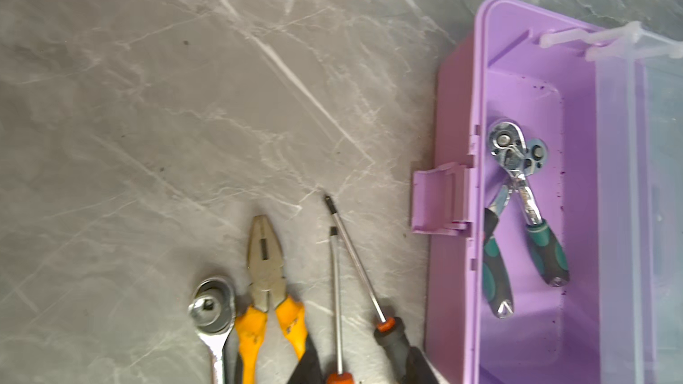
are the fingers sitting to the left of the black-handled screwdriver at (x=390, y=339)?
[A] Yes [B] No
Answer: A
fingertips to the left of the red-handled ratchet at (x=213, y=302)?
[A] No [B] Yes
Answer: A
